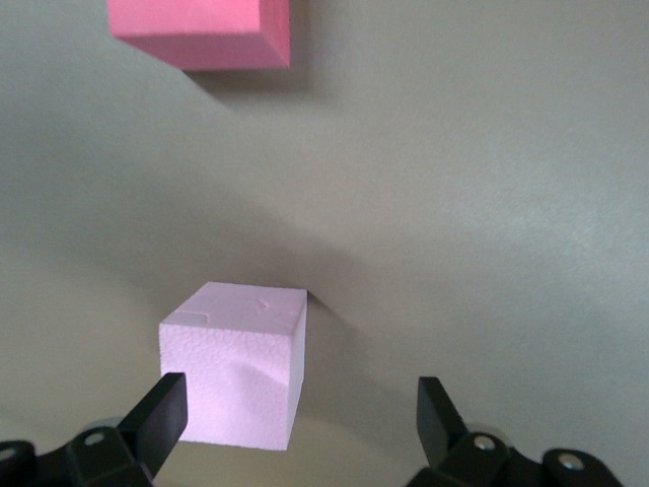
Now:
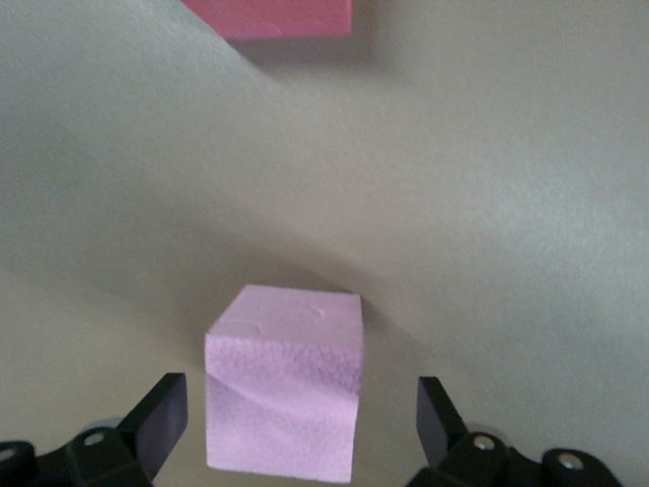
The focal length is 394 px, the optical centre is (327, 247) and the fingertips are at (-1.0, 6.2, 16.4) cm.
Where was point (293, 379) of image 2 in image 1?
[233, 360]
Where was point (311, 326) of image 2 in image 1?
[253, 316]
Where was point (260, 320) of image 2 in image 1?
[210, 311]
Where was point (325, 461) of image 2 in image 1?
[263, 431]
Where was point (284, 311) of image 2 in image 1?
[233, 304]
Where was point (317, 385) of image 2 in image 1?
[254, 365]
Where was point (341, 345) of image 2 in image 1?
[273, 331]
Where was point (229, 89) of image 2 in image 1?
[187, 113]
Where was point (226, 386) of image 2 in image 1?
[177, 366]
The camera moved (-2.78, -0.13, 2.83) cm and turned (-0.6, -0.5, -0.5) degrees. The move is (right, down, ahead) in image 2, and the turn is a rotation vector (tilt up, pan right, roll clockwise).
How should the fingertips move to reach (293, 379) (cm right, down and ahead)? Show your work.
Same point in image 1: (233, 360)
Lens distortion: small
Corrected for the turn = (233, 360) rotated by (0.6, 0.5, 0.5) degrees = (236, 355)
Shift in x = 236 - 293 = -57 px
Pixels from centre = 236 - 327 = -91 px
Depth = (focal length * move right - pixels from centre * move ahead) / shift = (394 * (-2.78) - (-91) * 2.83) / (-57) = (-1095.32 - (-257.53)) / (-57) = -837.79 / (-57) = 14.7 cm
Right of the camera = (x - centre x) * depth / focal length = (293 - 327) * 14.7 / 394 = -1.3 cm
Down from the camera = (y - centre y) * depth / focal length = (379 - 247) * 14.7 / 394 = 4.9 cm
Offset = (right, down, depth) - fingertips = (-1.3, 4.9, 14.7) - (-1.0, 6.2, 16.4) = (-0.3, -1.3, -1.7) cm
Between the fingers? maybe
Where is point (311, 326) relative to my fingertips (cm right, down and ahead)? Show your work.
Same point in image 1: (253, 316)
Lens distortion: small
Corrected for the turn = (253, 316) rotated by (0.6, 0.5, 0.5) degrees = (256, 311)
Shift in x = 256 - 311 = -55 px
Pixels from centre = 256 - 327 = -71 px
Depth = (focal length * move right - pixels from centre * move ahead) / shift = (394 * (-2.78) - (-71) * 2.83) / (-55) = (-1095.32 - (-200.93)) / (-55) = -894.39 / (-55) = 16.3 cm
Right of the camera = (x - centre x) * depth / focal length = (311 - 327) * 16.3 / 394 = -0.7 cm
Down from the camera = (y - centre y) * depth / focal length = (326 - 247) * 16.3 / 394 = 3.3 cm
Offset = (right, down, depth) - fingertips = (-0.7, 3.3, 16.3) - (-1.0, 6.2, 16.4) = (0.3, -2.9, -0.1) cm
Between the fingers? no
